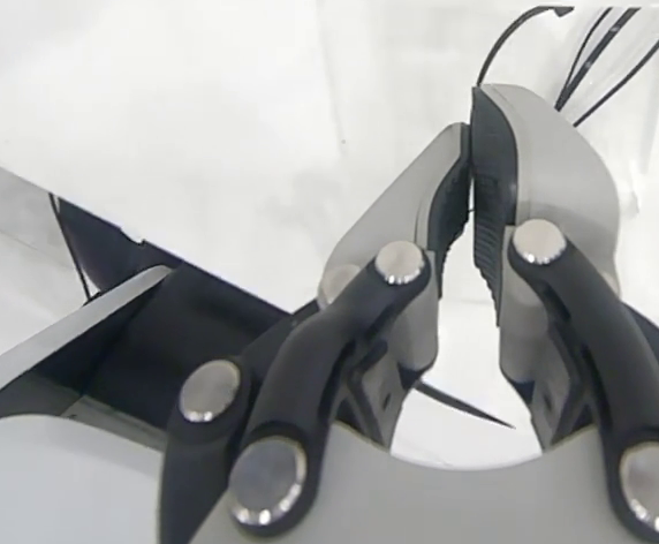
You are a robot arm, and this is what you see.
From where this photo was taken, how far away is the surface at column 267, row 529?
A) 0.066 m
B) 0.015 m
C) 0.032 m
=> A) 0.066 m
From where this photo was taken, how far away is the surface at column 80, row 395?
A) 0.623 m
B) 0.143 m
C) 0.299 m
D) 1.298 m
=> A) 0.623 m
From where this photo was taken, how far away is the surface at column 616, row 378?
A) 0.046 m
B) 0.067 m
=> B) 0.067 m
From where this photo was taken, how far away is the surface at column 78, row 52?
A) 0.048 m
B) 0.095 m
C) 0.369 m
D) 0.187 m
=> D) 0.187 m
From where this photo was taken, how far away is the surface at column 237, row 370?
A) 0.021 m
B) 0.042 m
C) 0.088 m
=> C) 0.088 m
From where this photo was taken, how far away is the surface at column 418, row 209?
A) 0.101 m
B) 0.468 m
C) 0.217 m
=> A) 0.101 m
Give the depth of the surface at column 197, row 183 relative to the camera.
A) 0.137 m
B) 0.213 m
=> B) 0.213 m
